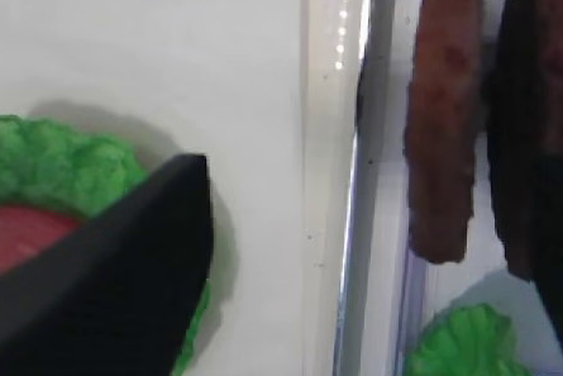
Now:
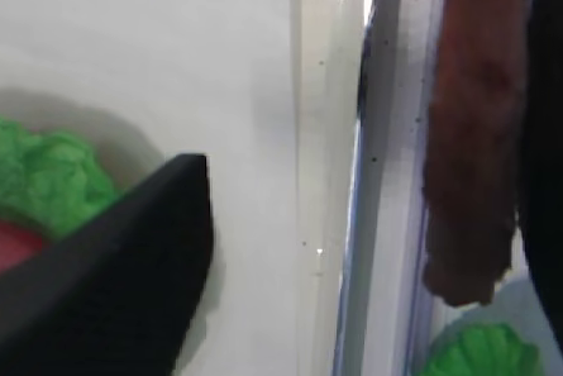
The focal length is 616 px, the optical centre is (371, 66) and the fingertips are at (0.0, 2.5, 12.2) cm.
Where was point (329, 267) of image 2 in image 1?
[331, 259]
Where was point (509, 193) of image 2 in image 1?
[467, 148]
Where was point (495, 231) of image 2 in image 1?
[457, 177]
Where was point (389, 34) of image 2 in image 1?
[383, 52]
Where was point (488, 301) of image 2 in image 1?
[462, 259]
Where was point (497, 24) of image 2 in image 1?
[459, 20]
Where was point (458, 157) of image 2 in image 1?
[428, 120]
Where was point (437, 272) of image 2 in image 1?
[419, 226]
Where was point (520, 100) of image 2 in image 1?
[475, 78]
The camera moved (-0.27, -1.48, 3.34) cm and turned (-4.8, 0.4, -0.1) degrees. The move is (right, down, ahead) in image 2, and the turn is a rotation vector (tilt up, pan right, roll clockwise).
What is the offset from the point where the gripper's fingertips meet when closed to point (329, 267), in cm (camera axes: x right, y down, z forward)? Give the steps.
Match in image 1: (331, 259)
Lens distortion: small
Without the rotation = (331, 259) rotated by (4.8, -0.4, 0.1) degrees = (327, 204)
Shift in y = 204 − 267 = -63 px
Pixels from centre = 204 − 66 = 138 px
Depth = (focal length × move down − pixels from centre × move ahead) / shift = (616 × (-1.48) − 138 × 3.34) / (-63) = (-911.68 − 460.92) / (-63) = -1372.6 / (-63) = 21.8 cm
Right of the camera = (x − centre x) × depth / focal length = (329 − 371) × 21.8 / 616 = -1.5 cm
Down from the camera = (y − centre y) × depth / focal length = (267 − 66) × 21.8 / 616 = 7.1 cm
Offset = (right, down, depth) − fingertips = (-1.5, 7.1, 21.8) − (0.0, 2.5, 12.2) = (-1.5, 4.6, 9.6) cm
Between the fingers? no
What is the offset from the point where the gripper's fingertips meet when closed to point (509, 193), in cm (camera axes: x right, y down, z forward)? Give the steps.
Match in image 1: (467, 148)
Lens distortion: small
Without the rotation = (467, 148) rotated by (4.8, -0.4, 0.1) degrees = (462, 96)
Shift in y = 96 − 193 = -97 px
Pixels from centre = 96 − 66 = 30 px
Depth = (focal length × move down − pixels from centre × move ahead) / shift = (616 × (-1.48) − 30 × 3.34) / (-97) = (-911.68 − 100.2) / (-97) = -1011.88 / (-97) = 10.4 cm
Right of the camera = (x − centre x) × depth / focal length = (509 − 371) × 10.4 / 616 = 2.3 cm
Down from the camera = (y − centre y) × depth / focal length = (193 − 66) × 10.4 / 616 = 2.1 cm
Offset = (right, down, depth) − fingertips = (2.3, 2.1, 10.4) − (0.0, 2.5, 12.2) = (2.3, -0.4, -1.8) cm
Between the fingers? maybe
